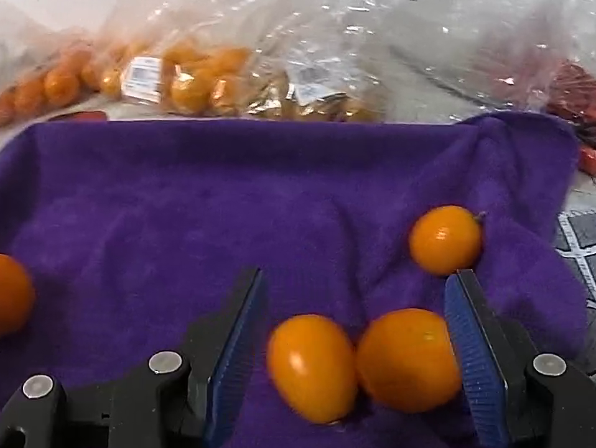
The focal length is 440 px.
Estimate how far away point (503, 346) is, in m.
0.080
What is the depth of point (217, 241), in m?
0.225
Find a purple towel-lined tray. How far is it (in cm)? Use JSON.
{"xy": [133, 226], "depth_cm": 23.2}
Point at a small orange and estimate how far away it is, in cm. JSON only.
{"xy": [448, 236], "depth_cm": 19.0}
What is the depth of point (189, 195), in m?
0.255
